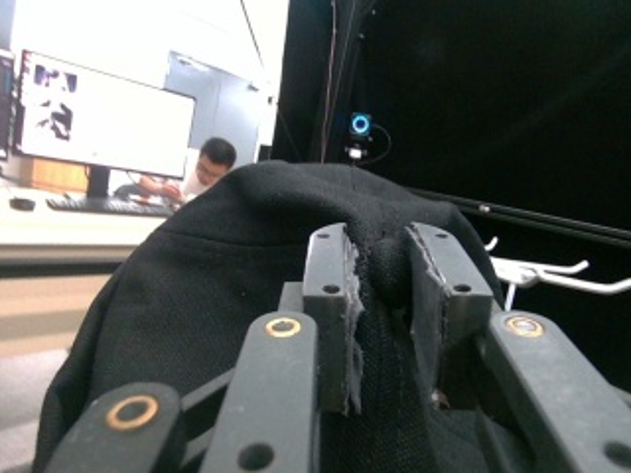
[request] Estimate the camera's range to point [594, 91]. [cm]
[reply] 99.8 cm.
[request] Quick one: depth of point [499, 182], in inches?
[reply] 45.1 in.
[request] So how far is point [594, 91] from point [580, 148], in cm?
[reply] 13.8 cm.
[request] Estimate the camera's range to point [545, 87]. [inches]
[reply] 41.7 in.
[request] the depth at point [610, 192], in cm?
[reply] 99.1 cm.
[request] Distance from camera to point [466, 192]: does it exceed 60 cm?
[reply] Yep.
